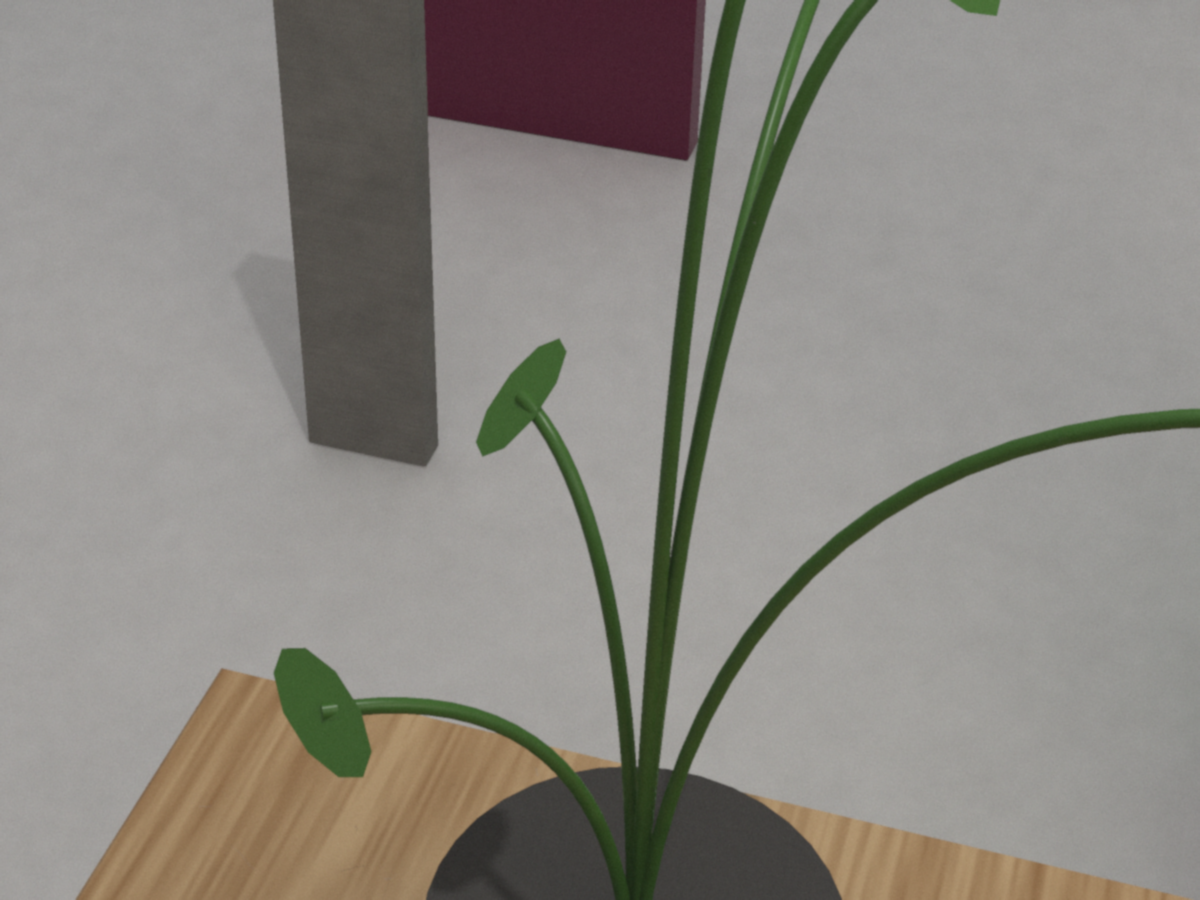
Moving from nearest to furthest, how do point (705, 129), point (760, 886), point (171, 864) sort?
point (705, 129) → point (760, 886) → point (171, 864)

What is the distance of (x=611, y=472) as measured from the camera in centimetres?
212.9

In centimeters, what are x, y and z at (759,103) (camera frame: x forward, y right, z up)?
(273.1, 20.9, 45.3)

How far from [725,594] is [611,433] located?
26.7 cm

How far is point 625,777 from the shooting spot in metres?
0.538

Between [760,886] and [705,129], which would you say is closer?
[705,129]

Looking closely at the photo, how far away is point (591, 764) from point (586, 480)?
4.474 ft

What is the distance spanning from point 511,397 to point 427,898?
14.9cm

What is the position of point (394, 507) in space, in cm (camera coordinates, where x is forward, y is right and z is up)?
(207.8, -20.5, -5.7)

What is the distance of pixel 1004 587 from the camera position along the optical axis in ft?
6.581

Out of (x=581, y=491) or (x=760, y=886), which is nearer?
(x=581, y=491)

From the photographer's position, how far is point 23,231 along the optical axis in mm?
2453

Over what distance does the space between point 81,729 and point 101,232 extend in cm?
80.9

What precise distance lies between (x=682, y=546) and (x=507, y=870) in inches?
5.64

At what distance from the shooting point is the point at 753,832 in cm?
59.6

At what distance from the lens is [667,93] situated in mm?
2558

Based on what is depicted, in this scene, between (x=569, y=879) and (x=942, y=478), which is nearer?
(x=942, y=478)

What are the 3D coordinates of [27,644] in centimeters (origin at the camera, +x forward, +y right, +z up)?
(191.5, -52.5, -17.8)

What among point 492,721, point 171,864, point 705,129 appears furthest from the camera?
point 171,864

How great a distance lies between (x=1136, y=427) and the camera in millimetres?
422

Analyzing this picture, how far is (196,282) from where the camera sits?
93.64 inches

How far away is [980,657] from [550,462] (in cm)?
48.8

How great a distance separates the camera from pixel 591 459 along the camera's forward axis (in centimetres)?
214.4
